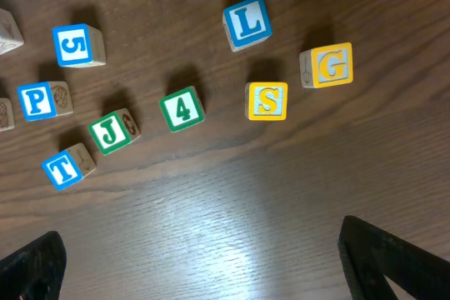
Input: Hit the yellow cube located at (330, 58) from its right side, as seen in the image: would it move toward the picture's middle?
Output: yes
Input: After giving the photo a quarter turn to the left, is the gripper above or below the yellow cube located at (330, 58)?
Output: below
